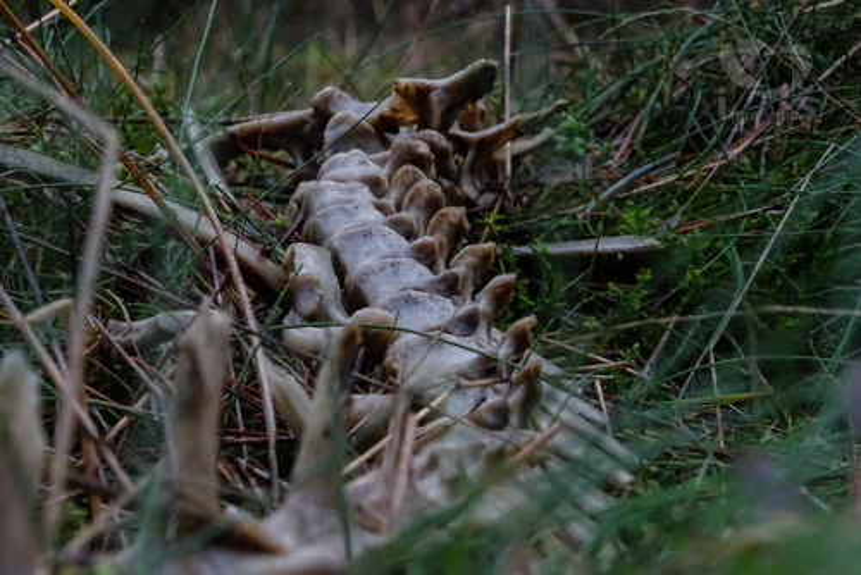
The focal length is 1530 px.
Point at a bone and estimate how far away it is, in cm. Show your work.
Position in the image: (197, 417)
Opposite edges: (188, 527), (205, 312)
Size in the image = sqrt((205 - 188)^2 + (527 - 312)^2) = 216 px
Real size: about 6.5 cm
Distance = focal length * real size / size in the image = 1530 * 6.5 / 216 = 46.0 cm
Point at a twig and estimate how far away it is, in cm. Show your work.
Position in the image: (627, 181)
Opposite edges: (577, 210), (677, 152)
Size in the image = sqrt((677 - 577)^2 + (210 - 152)^2) = 116 px
Real size: about 5.8 cm
Distance = focal length * real size / size in the image = 1530 * 5.8 / 116 = 76.5 cm
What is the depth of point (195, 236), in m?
0.649
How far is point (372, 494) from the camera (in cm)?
46.9
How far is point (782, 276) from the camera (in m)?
0.677
